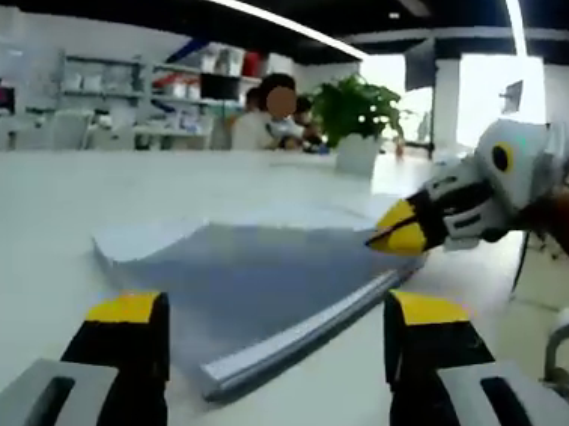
Depth estimate for point (351, 202), please. I need it in inches. Roughly is fine.
=> 24 inches
How far away does point (253, 220) sit from the point where this was shot, in inches? Roughly is fine.
=> 18 inches
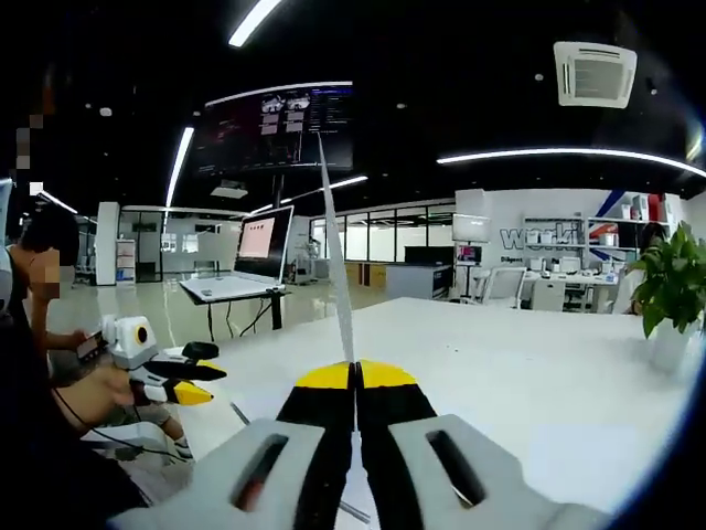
Depth estimate for point (513, 419), please. I need it in inches. Roughly is fine.
=> 9 inches
How far away does point (512, 237) sit from the point where this was shot, in inches? Roughly is fine.
=> 168 inches
